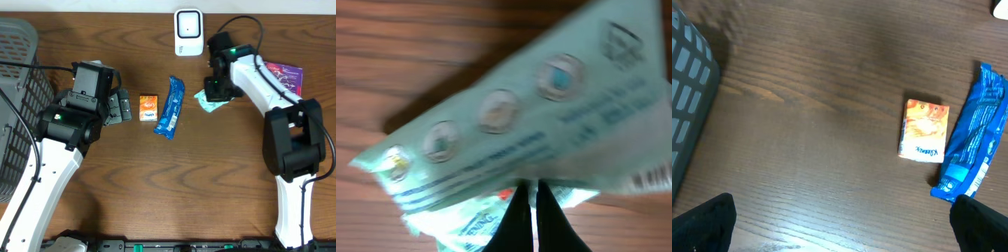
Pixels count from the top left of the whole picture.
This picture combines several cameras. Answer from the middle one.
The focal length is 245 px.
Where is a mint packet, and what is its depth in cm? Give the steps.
Location: (544, 124)
Opposite edges: (394, 199), (668, 82)
Apparent size = sqrt((668 - 394)^2 + (199 - 82)^2) = 298 px
True size ≈ 12.3 cm
Distance = focal length * true size / apparent size = 245 * 12.3 / 298 = 10.1 cm
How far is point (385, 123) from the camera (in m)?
0.11
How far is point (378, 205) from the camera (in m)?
0.12
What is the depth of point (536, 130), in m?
0.10
